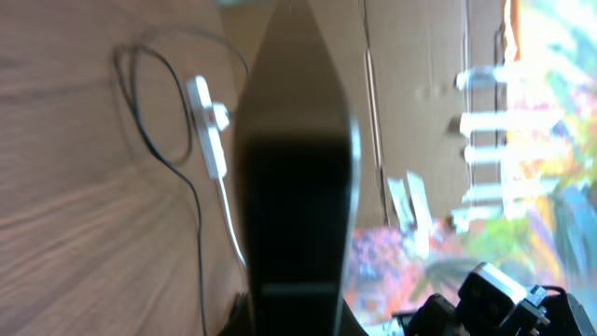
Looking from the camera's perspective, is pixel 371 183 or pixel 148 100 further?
pixel 371 183

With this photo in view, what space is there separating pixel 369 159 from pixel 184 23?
68.9cm

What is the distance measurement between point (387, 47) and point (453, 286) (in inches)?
36.37

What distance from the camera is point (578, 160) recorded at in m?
1.034

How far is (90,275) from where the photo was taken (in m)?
0.298

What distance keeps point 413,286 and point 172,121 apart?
1.072m

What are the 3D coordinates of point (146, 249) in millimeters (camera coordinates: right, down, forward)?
(-200, 106, 395)

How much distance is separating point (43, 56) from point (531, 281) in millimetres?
1518

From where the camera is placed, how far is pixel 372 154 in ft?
3.396

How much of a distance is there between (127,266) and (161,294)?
0.083 meters

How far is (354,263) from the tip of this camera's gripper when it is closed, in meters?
1.107

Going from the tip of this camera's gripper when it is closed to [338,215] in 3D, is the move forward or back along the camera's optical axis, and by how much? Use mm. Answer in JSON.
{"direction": "back", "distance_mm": 46}

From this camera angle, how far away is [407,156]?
1.035 m

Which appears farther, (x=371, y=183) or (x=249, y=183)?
(x=371, y=183)

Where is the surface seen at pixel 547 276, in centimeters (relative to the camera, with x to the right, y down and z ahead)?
(93.9, 40.9, 113.6)

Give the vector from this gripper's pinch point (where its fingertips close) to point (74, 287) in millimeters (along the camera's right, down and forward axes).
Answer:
(-207, 76, 182)

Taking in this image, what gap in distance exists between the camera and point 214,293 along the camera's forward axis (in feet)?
1.900

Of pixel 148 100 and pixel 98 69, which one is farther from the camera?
pixel 148 100

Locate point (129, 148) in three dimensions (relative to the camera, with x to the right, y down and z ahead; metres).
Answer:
(-0.220, -0.026, 0.389)

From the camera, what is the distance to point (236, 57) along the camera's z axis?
3.183 ft

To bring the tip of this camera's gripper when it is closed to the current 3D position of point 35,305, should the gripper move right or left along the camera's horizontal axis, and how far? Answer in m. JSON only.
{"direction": "left", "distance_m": 0.210}

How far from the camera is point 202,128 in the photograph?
0.617 m

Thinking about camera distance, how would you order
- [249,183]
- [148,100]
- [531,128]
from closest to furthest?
1. [249,183]
2. [148,100]
3. [531,128]

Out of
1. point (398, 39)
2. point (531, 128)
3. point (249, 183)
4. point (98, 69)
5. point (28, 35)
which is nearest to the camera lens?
point (249, 183)

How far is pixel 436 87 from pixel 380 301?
32.33 inches

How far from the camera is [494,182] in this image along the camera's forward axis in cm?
105.6

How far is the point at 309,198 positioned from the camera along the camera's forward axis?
0.047 metres
